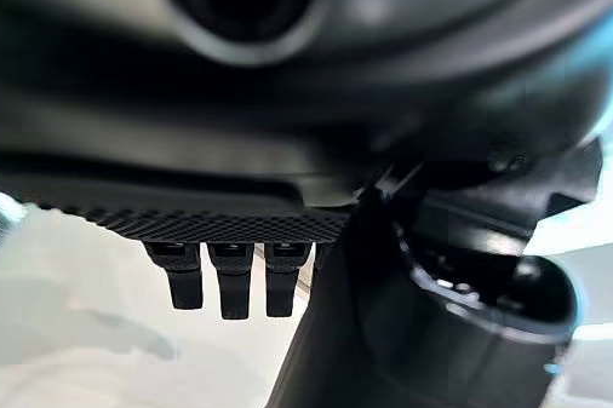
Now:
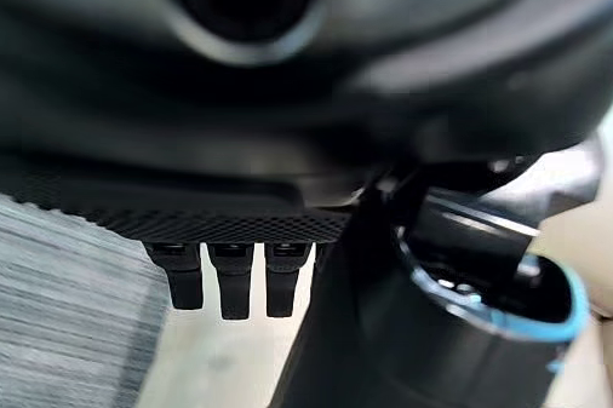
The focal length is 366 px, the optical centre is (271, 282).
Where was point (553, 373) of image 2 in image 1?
on the gripper
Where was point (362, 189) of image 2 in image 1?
on the gripper
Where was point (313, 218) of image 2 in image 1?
on the gripper
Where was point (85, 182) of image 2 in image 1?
on the gripper
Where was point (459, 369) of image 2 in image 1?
on the gripper
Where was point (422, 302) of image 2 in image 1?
on the gripper
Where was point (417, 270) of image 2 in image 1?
on the gripper
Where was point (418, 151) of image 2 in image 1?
on the gripper
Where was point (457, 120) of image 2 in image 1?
on the gripper
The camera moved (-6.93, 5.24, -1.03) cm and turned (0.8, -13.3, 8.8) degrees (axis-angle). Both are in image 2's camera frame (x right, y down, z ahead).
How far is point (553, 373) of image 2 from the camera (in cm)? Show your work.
Match in image 1: it moves with the camera, so can't triangulate
Depth by eye ≈ 6.6 cm
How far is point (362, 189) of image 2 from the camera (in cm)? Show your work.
Match in image 1: it moves with the camera, so can't triangulate
Depth by eye ≈ 7.0 cm
